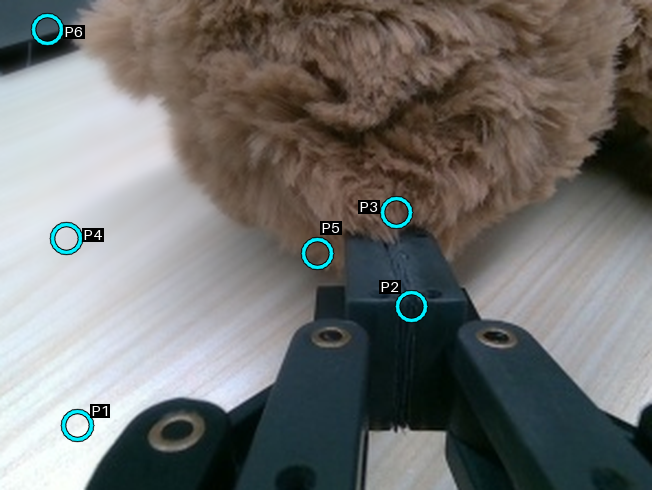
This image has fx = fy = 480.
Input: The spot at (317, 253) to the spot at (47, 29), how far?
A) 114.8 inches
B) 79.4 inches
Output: B
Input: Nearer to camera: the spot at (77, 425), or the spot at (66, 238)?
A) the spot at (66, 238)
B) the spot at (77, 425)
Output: B
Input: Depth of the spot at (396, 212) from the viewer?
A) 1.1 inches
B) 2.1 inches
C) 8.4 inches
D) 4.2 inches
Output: D
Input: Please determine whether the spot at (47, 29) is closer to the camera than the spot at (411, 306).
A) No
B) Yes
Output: A
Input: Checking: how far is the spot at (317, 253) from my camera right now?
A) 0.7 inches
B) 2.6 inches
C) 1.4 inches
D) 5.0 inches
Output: D
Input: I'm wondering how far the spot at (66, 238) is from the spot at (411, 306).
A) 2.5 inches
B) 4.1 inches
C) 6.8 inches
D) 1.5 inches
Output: C
